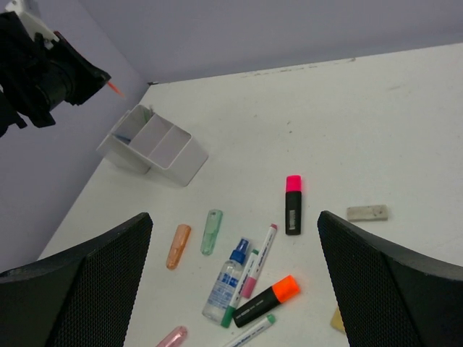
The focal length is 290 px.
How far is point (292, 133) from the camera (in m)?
0.567
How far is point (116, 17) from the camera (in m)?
0.795
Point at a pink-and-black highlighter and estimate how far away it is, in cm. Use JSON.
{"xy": [293, 211], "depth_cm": 45.6}
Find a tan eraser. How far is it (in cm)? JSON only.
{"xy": [377, 212], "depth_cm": 40.1}
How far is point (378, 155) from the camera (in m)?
0.460
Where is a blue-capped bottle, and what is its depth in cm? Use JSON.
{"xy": [230, 274], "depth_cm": 43.8}
